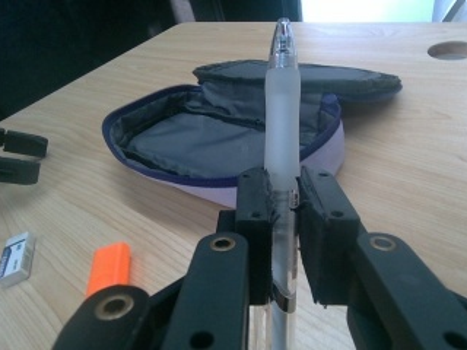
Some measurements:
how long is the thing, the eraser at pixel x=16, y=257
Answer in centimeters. 4.3 centimeters
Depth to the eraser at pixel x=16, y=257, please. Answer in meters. 0.241 meters
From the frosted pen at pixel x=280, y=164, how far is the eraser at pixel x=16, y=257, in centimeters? 25.0 centimeters
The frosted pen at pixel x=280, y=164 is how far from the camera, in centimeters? 9.5 centimeters
